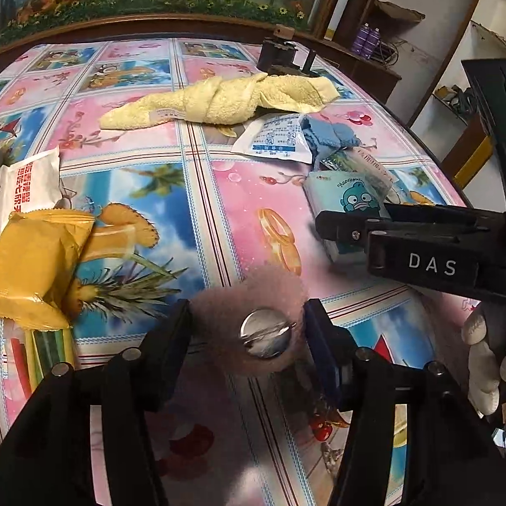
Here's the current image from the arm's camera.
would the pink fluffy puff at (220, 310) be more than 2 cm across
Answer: Yes.
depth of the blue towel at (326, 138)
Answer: Around 20.5 cm.
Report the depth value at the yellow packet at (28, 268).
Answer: Around 8.8 cm.
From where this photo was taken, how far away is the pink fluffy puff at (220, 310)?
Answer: Around 10.9 cm.
